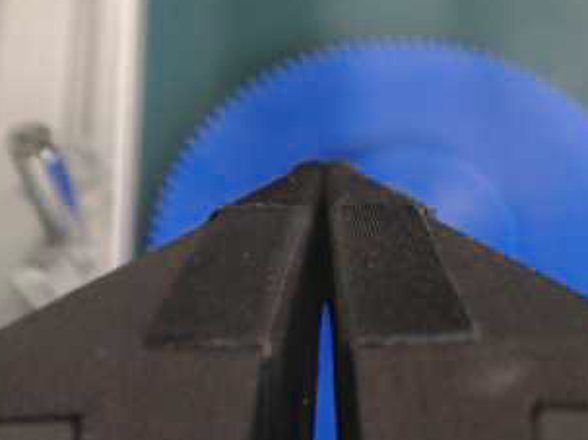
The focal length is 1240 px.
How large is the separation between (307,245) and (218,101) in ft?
0.855

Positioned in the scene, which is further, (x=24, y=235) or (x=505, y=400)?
(x=24, y=235)

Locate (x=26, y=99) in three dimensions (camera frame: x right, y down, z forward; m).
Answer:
(-0.078, -0.035, 0.362)

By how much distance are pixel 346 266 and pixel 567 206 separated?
0.256m

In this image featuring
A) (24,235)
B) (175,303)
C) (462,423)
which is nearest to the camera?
(462,423)

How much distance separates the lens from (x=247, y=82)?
397 mm

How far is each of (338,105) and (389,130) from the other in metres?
0.018

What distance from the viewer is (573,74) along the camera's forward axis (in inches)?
15.68

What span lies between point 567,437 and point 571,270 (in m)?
0.275

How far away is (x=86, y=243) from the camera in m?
0.344

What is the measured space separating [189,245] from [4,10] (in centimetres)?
26.6

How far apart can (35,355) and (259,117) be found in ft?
0.939

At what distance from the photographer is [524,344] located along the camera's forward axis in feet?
0.319

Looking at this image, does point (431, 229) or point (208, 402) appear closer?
point (208, 402)

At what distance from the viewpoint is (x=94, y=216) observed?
13.63 inches

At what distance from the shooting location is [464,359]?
0.095 m

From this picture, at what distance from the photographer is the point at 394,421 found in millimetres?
92

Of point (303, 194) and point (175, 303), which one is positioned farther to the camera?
point (303, 194)

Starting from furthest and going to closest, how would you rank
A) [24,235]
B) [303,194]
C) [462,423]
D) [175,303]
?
[24,235] → [303,194] → [175,303] → [462,423]

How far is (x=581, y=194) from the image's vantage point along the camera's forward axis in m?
0.368

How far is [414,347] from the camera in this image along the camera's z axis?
0.322 feet

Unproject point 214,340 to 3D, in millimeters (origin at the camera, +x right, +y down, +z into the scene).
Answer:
(-6, 10, 102)

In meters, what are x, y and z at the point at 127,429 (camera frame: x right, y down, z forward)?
(-0.012, 0.015, 0.091)
